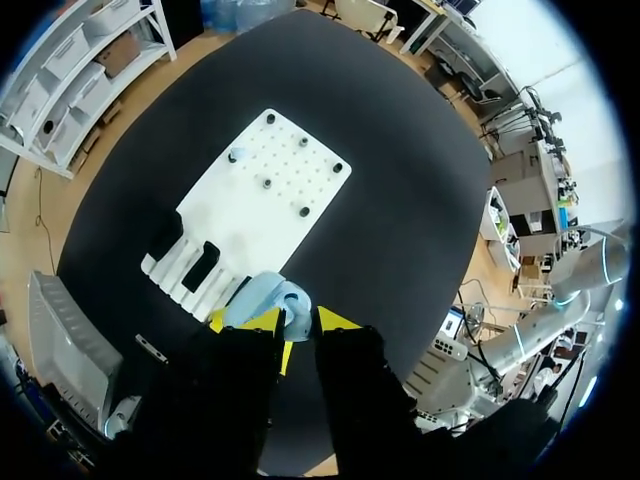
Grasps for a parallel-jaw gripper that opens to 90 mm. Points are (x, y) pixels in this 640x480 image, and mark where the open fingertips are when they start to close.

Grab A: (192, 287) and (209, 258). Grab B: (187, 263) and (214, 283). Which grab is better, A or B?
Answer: B

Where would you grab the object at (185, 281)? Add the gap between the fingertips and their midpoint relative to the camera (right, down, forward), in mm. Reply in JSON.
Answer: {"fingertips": [[191, 255], [218, 277]], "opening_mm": 43, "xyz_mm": [-126, 41, 236]}

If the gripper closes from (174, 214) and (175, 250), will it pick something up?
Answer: No

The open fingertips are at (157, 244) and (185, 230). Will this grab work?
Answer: No

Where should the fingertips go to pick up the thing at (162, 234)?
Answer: [[160, 226], [183, 249]]

